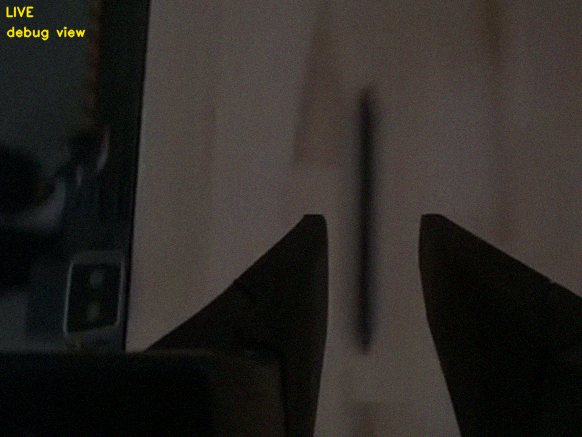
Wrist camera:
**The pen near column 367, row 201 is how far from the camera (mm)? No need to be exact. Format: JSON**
{"estimate_mm": 309}

